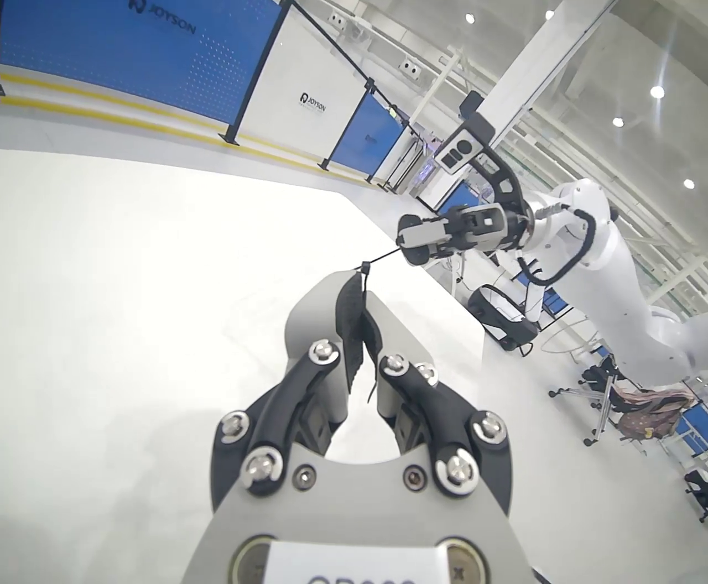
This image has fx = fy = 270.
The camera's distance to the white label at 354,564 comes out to 0.04 m.
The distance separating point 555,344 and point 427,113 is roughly 4.49 m.
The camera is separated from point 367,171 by 4.41 m.
